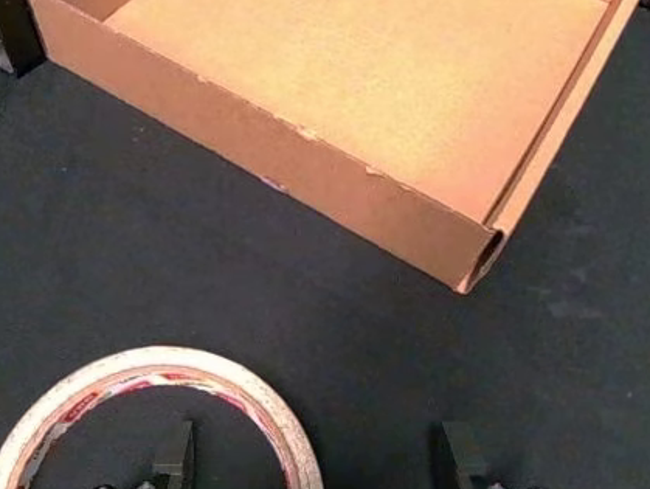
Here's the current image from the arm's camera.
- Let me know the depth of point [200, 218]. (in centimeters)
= 22.2
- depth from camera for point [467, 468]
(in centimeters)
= 16.5
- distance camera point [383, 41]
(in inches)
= 11.0
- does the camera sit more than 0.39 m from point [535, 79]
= No
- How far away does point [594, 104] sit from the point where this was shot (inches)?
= 10.8
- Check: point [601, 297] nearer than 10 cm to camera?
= No
